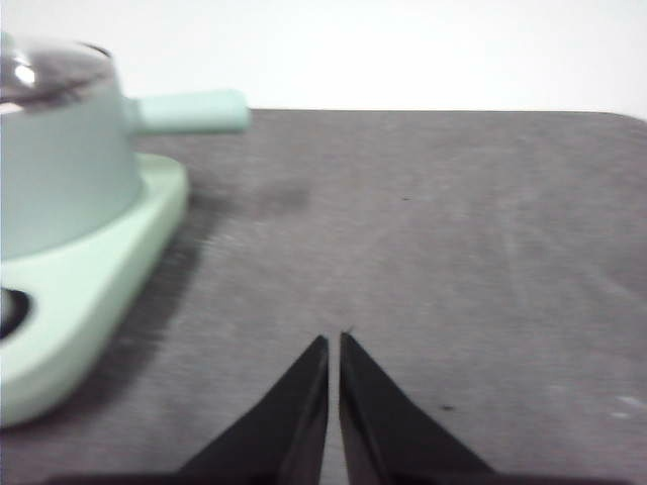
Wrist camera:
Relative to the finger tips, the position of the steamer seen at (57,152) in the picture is higher.
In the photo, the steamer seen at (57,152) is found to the left of the gripper.
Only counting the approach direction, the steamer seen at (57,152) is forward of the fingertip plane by 154 millimeters.
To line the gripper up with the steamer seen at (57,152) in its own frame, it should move 155 millimeters left and 26 millimeters up.
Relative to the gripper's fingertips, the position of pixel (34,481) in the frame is lower.
